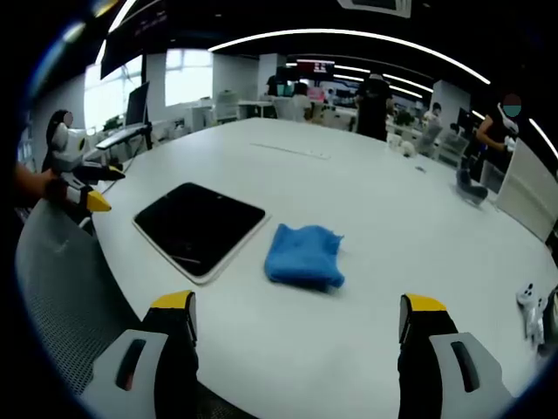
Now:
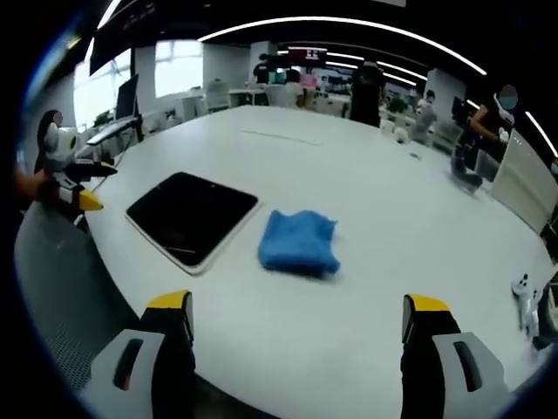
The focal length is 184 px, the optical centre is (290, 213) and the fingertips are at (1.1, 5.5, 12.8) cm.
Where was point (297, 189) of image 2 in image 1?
[304, 203]
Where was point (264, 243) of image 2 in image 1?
[270, 256]
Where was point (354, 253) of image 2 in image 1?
[358, 266]
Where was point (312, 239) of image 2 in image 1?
[318, 253]
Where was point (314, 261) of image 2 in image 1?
[319, 275]
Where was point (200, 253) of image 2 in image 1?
[207, 264]
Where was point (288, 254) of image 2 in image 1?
[293, 268]
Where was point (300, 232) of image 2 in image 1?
[306, 246]
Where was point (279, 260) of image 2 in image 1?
[284, 274]
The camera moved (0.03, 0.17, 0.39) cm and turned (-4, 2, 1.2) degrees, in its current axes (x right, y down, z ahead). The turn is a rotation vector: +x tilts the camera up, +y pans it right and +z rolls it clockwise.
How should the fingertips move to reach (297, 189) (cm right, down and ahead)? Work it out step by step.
Same point in image 1: (304, 203)
Lens distortion: small
Without the rotation = (304, 203) rotated by (4, -2, -1.2) degrees = (297, 190)
Shift in y = 190 - 189 = 1 px, too small to triangulate
Depth ≈ 33.3 cm
Right of the camera = (x - centre x) * depth / focal length = (297 - 290) * 33.3 / 184 = 1.3 cm
Down from the camera = (y - centre y) * depth / focal length = (189 - 213) * 33.3 / 184 = -4.3 cm
Offset = (right, down, depth) - fingertips = (1.3, -4.3, 33.3) - (1.1, 5.5, 12.8) = (0.2, -9.8, 20.5) cm
Would closing now pinch that exact spot? no
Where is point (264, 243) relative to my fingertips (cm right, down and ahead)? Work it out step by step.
Same point in image 1: (270, 256)
Lens distortion: small
Without the rotation = (270, 256) rotated by (4, -2, -1.2) degrees = (265, 243)
Shift in x = 265 - 264 = 1 px, too small to triangulate
Depth ≈ 21.8 cm
Right of the camera = (x - centre x) * depth / focal length = (264 - 290) * 21.8 / 184 = -3.1 cm
Down from the camera = (y - centre y) * depth / focal length = (243 - 213) * 21.8 / 184 = 3.6 cm
Offset = (right, down, depth) - fingertips = (-3.1, 3.6, 21.8) - (1.1, 5.5, 12.8) = (-4.2, -1.9, 9.0) cm
Would closing now pinch that exact spot? no
